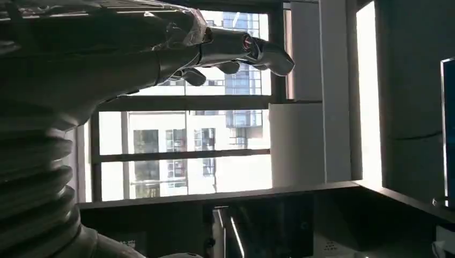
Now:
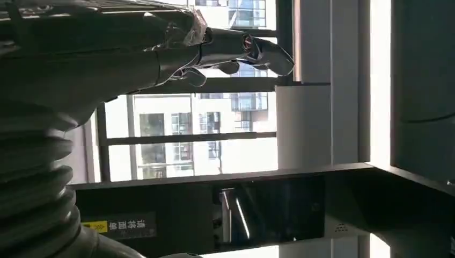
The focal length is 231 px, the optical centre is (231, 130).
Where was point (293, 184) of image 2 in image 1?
[283, 202]
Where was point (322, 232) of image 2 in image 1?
[312, 250]
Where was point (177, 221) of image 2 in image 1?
[169, 240]
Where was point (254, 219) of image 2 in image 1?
[245, 238]
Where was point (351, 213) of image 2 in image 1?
[340, 231]
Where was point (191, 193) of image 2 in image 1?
[183, 212]
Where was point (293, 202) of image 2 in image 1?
[283, 221]
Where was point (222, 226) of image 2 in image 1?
[215, 245]
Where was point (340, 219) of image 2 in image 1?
[330, 237]
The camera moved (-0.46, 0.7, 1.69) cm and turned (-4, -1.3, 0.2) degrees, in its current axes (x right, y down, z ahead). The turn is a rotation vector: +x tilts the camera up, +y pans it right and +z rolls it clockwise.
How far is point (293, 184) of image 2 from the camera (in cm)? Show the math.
Match in image 1: (283, 202)
Lens distortion: small
Corrected for the turn = (283, 202) rotated by (4, 1.3, -0.2) degrees = (288, 185)
Shift in x = 288 - 293 = -5 px, too small to triangulate
Depth by eye ~ 38.6 cm
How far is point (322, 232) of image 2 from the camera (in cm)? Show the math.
Match in image 1: (312, 250)
Lens distortion: small
Corrected for the turn = (312, 250) rotated by (4, 1.3, -0.2) degrees = (316, 231)
Shift in x = 316 - 322 = -6 px, too small to triangulate
Depth by eye ~ 40.3 cm
